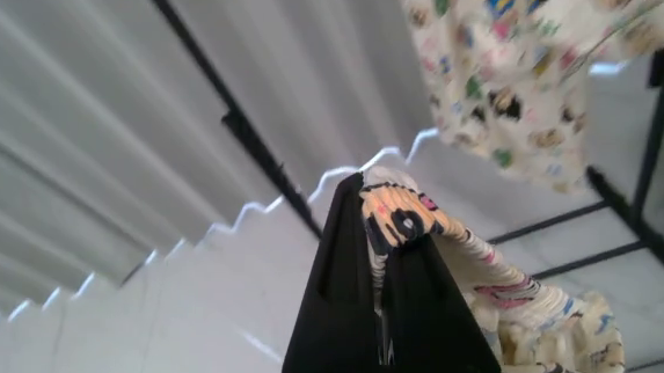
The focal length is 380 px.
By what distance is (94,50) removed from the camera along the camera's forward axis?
3.504ft

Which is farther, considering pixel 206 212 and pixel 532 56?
pixel 206 212

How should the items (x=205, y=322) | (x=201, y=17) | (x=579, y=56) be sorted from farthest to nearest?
1. (x=205, y=322)
2. (x=201, y=17)
3. (x=579, y=56)

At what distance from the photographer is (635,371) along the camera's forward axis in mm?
758

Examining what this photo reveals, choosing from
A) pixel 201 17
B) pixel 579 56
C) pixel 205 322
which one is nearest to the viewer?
pixel 579 56

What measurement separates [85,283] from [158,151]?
832 millimetres

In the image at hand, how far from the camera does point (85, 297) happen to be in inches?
63.48

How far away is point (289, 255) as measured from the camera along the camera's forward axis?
52.56 inches

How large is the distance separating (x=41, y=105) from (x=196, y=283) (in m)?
0.768

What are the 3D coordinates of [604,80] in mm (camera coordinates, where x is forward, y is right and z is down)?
(1289, 947, -369)

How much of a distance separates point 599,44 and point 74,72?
125.3cm

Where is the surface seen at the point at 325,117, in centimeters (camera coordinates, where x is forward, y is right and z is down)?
(132.2, -2.3, -24.1)

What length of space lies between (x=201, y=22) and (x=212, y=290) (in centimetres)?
90.0

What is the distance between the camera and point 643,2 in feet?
1.248

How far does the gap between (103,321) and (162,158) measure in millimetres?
732

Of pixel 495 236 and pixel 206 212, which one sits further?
pixel 206 212

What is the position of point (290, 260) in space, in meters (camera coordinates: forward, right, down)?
(1.317, -0.146, 0.261)

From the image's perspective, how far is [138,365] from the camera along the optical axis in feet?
4.163

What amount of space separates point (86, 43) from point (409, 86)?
979 mm

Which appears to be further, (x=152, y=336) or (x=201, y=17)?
(x=152, y=336)

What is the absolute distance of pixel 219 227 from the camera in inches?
61.26

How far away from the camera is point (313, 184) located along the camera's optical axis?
1.500 metres

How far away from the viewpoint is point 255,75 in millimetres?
1182
